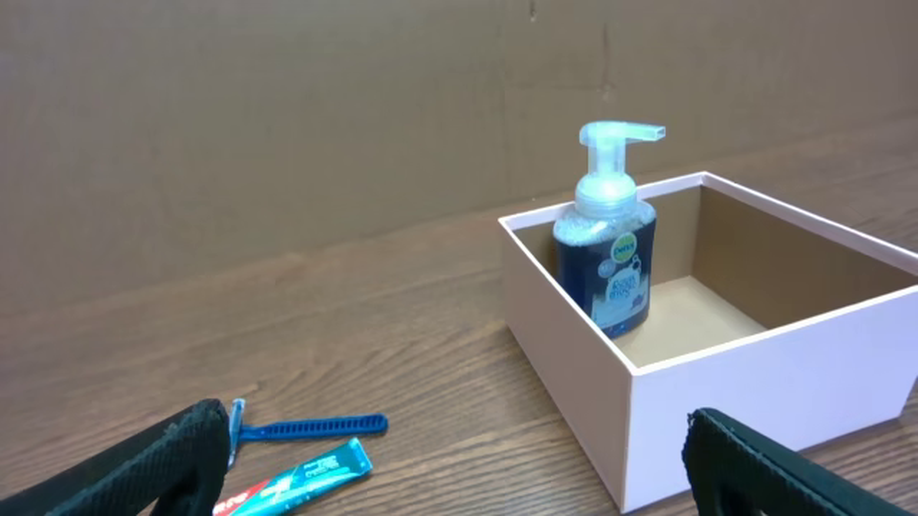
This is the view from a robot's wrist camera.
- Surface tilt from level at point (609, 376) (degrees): 90°
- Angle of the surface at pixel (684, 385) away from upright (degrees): 1°
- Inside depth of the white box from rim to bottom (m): 0.102 m
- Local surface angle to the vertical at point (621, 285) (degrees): 3°
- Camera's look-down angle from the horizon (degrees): 28°
